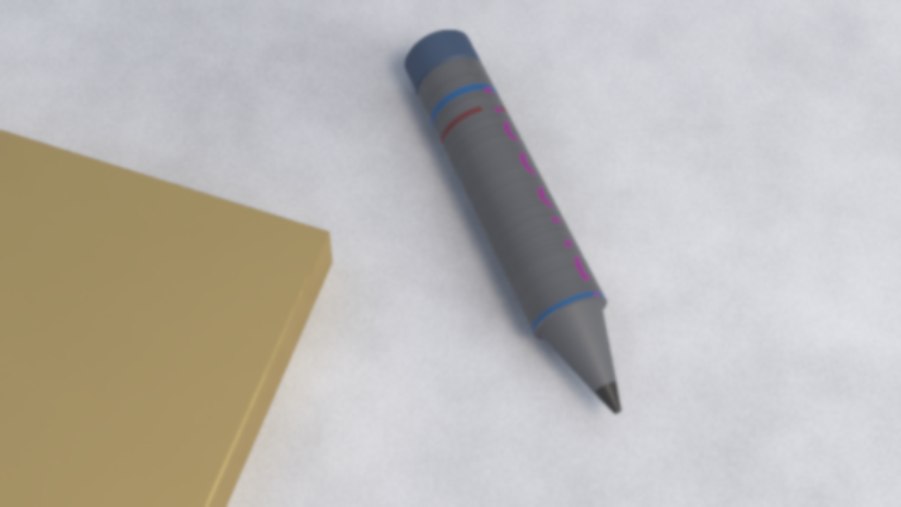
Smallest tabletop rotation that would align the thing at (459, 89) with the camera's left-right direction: 68 degrees
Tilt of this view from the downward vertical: 29 degrees
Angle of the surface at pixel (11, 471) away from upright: 90 degrees
